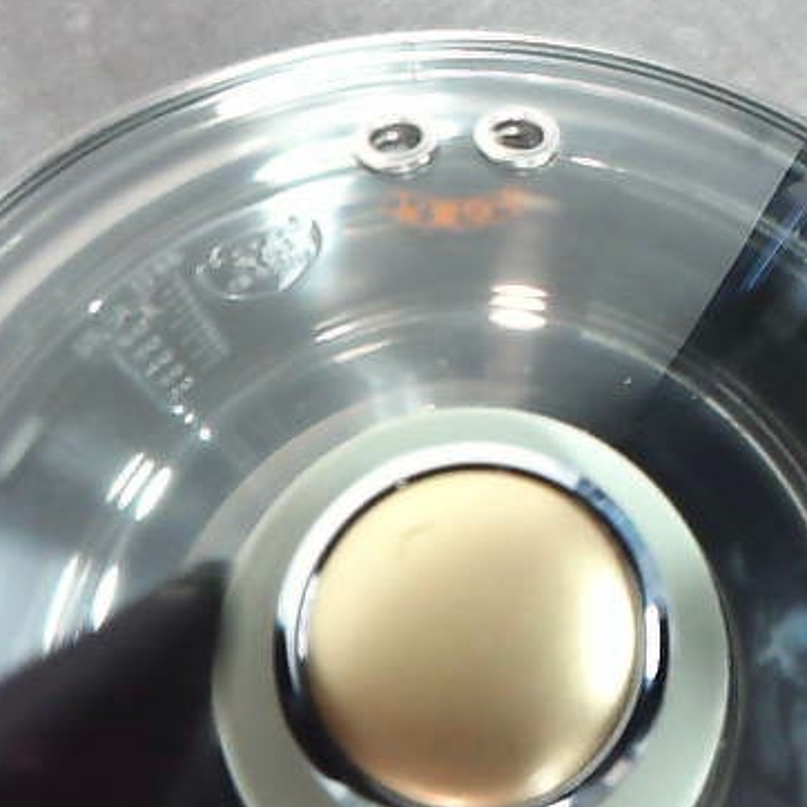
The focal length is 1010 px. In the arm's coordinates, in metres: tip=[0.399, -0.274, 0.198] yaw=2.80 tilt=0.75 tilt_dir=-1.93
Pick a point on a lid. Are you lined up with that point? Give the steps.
Lid: pixel (464, 293)
Spot straight below the gripper: (522, 587)
Error right in the image ~ -0.012 m
Error up in the image ~ 0.075 m
Image right, in the arm's axes = (cos(yaw), sin(yaw)) = (cos(2.80), sin(2.80)) = (-0.942, 0.335)
Image up, in the arm's axes = (-sin(yaw), cos(yaw)) = (-0.335, -0.942)
Move = error right * image right + error up * image up = -0.012 * (-0.942, 0.335) + 0.075 * (-0.335, -0.942) = (-0.014, -0.075) m
Goal = tip + move = (0.399, -0.274) + (-0.014, -0.075) = (0.385, -0.349) m
Length of the move = sqrt((-0.014)**2 + (-0.075)**2) = 0.076 m
Lined up (within 0.02 m)? 0.076 >= 0.02, so no
